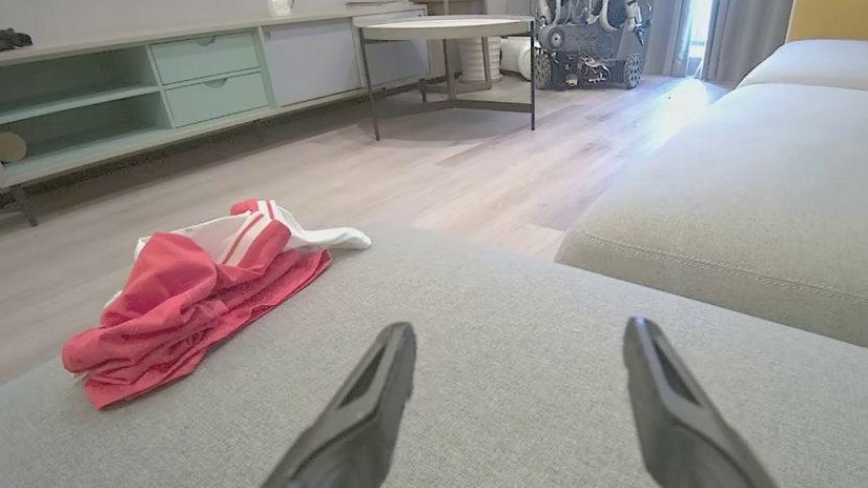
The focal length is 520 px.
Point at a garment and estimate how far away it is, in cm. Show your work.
Position in the image: (189, 295)
Opposite edges: (166, 233), (236, 331)
Size in the image = sqrt((236 - 166)^2 + (331 - 233)^2) = 120 px
Real size ≈ 9.4 cm
Distance = focal length * real size / size in the image = 520 * 9.4 / 120 = 40.7 cm
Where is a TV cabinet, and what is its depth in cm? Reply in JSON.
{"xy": [153, 92], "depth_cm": 181.5}
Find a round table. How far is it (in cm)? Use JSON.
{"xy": [448, 32], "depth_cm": 202.5}
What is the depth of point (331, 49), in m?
2.36
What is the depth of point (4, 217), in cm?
172.9
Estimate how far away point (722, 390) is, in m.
0.34
